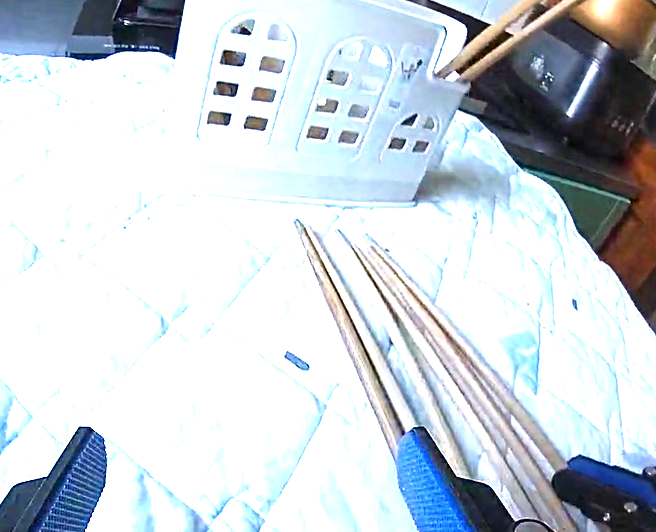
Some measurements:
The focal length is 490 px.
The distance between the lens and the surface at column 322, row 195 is 32.9 centimeters.
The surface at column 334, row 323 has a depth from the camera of 24.9 centimeters.
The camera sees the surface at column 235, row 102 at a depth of 26.3 centimeters.
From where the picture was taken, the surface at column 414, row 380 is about 23.2 centimeters away.
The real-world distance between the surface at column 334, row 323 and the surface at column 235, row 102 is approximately 13.5 centimeters.
